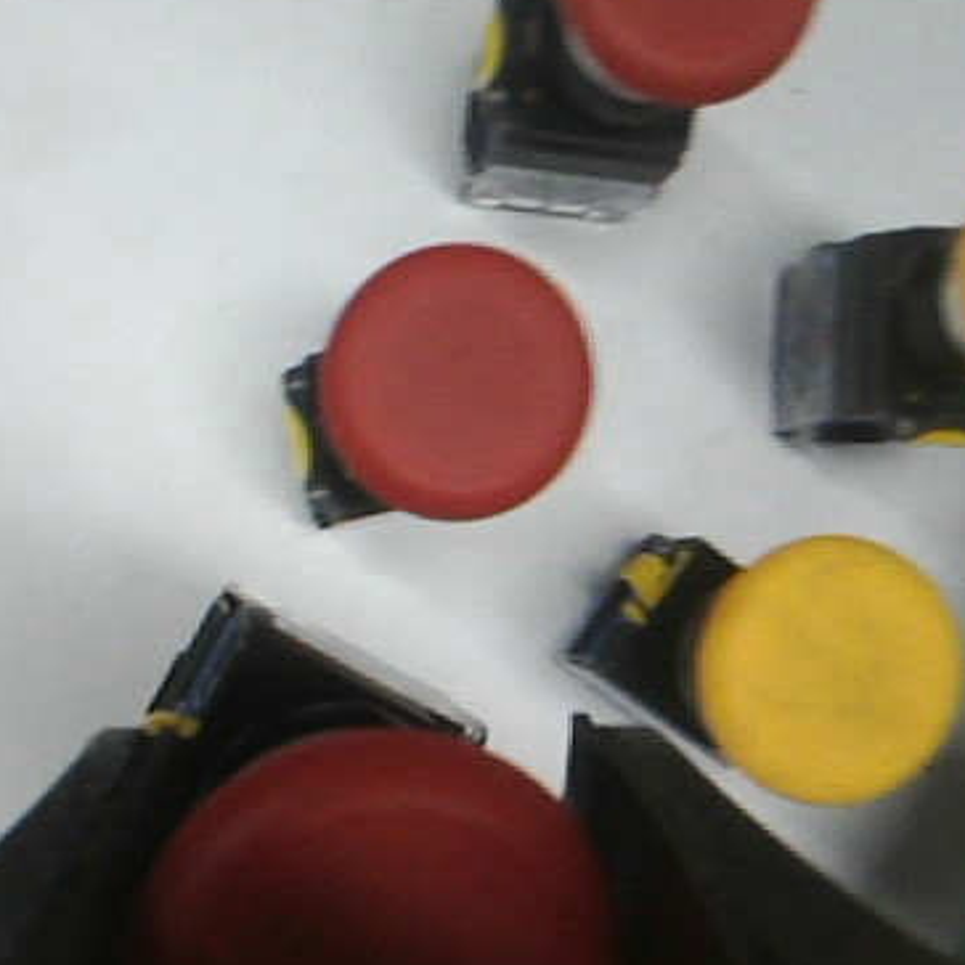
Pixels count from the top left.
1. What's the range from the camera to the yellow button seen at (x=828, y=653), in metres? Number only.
0.182
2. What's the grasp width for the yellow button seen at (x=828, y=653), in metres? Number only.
0.038
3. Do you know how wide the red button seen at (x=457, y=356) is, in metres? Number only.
0.036
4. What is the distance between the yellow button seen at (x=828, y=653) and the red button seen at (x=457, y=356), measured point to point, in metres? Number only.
0.066
